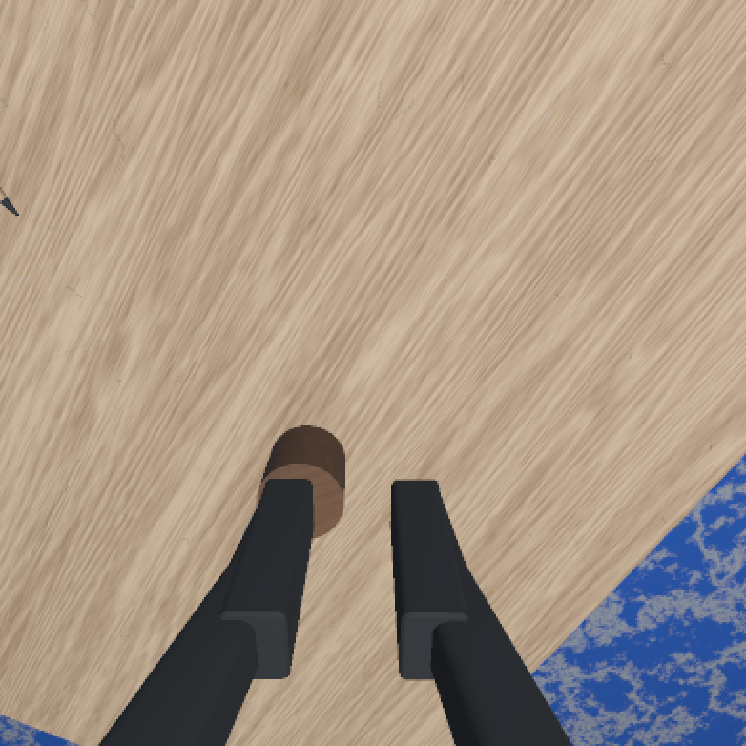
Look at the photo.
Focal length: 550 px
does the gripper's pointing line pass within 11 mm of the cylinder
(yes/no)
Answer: No.
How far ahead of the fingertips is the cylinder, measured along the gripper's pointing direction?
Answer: 62 mm.
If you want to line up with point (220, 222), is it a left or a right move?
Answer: Left.
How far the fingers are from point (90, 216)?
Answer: 143 mm.
